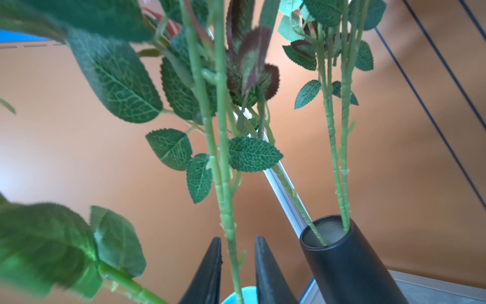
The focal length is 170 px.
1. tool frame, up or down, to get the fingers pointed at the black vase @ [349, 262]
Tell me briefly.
It's down.
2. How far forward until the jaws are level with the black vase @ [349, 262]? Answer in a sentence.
The fingertips would come level with the black vase @ [349, 262] after a forward move of 5.1cm.
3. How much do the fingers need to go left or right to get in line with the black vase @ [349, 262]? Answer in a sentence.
Measured sideways from the fingers, the position of the black vase @ [349, 262] is 12.0cm right.
